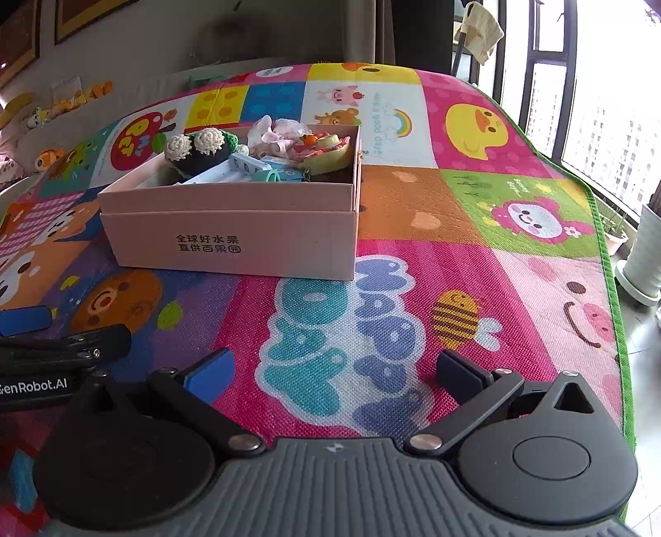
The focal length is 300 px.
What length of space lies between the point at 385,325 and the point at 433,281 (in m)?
0.056

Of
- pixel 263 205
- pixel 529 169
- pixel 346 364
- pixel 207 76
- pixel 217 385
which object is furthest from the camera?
pixel 207 76

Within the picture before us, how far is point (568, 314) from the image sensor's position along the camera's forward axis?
183 millimetres

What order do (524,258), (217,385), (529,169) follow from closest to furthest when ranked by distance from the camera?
(217,385), (524,258), (529,169)

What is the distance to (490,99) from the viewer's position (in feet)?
1.461

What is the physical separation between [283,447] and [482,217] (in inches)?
12.15

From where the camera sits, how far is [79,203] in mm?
356

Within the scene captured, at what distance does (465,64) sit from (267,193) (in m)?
3.783

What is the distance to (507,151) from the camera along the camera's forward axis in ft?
1.368

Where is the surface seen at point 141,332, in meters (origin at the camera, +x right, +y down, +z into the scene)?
(-0.123, 0.034, 0.165)

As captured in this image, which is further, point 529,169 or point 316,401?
point 529,169

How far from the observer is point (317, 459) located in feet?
0.170

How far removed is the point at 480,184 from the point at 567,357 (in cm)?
27.7

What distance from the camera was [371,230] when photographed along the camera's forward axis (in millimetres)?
262

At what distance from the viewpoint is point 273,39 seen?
1001mm

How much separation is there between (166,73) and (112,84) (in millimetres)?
379

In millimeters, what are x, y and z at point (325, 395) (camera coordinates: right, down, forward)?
(-5, 56, 140)

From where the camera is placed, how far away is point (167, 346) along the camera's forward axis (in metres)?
0.158

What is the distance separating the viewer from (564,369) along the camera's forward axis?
144 mm

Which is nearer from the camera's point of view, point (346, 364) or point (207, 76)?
point (346, 364)

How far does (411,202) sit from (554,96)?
2818 millimetres

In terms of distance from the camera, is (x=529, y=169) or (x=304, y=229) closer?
(x=304, y=229)

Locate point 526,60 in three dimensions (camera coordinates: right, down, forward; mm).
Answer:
(1890, -2165, 2035)
